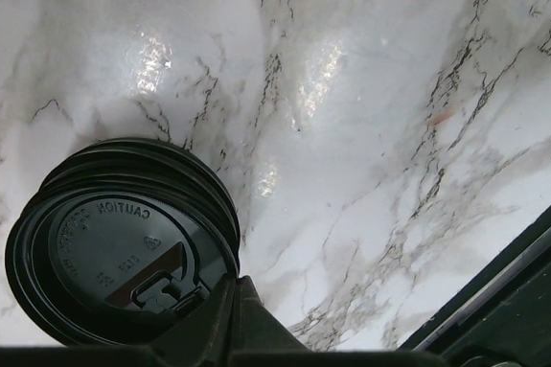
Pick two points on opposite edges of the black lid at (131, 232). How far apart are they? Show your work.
True size ≈ 9.7 cm
Edge pixels: (29, 314), (210, 170)
Apparent size = √((210 - 29)² + (314 - 170)²) = 231 px
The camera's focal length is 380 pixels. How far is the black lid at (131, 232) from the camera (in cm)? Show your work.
Depth = focal length × true size / apparent size = 380 × 9.7 / 231 = 16.0 cm
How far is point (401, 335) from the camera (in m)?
0.26
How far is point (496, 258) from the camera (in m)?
0.23
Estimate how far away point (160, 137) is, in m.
0.17
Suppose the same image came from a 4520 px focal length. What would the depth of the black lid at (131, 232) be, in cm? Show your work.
Depth = focal length × true size / apparent size = 4520 × 9.7 / 231 = 189.8 cm
